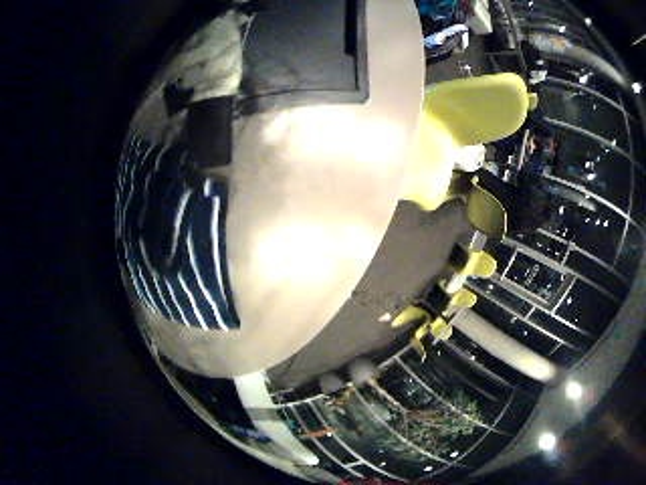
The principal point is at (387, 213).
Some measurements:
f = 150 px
camera distance: the surface at column 390, row 263 less than the surface at column 380, row 184?
[1] No [2] Yes
=> 1
More than 4 meters between the camera and the surface at column 435, row 257?
[1] Yes [2] No
=> 2
Looking at this photo, is the surface at column 378, row 168 or the surface at column 348, row 350 farther from where the picture was taken?
[1] the surface at column 378, row 168 [2] the surface at column 348, row 350
=> 2
how far is the surface at column 503, row 285 from the surface at column 390, row 263 in real life
[1] 13.34 meters [2] 2.97 meters [3] 6.30 meters [4] 28.26 meters
=> 2
Depth order question: does the surface at column 303, row 166 come after the surface at column 503, row 285 going away from the camera?
[1] Yes [2] No
=> 2
